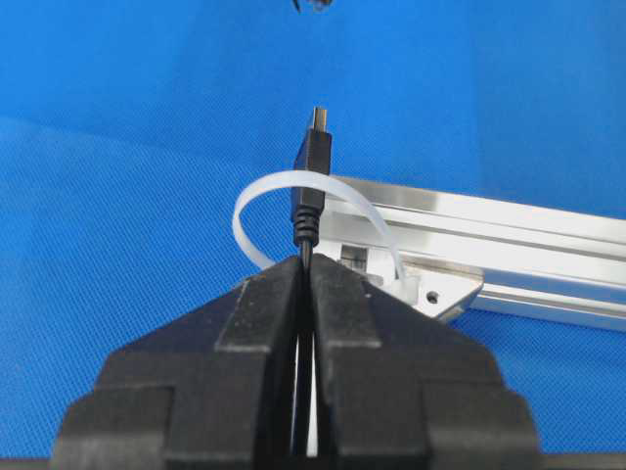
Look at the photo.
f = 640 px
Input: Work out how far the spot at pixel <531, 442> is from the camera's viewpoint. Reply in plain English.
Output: About 0.078 m from the camera.
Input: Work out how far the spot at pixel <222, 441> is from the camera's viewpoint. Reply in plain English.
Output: About 0.080 m from the camera.
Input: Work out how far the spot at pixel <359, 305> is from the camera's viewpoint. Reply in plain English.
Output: About 0.114 m from the camera.
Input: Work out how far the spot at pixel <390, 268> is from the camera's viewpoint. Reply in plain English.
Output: About 0.195 m from the camera.
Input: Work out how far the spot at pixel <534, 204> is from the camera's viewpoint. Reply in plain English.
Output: About 0.252 m from the camera.
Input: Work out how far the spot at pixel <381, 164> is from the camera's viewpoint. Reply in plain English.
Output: About 0.258 m from the camera.
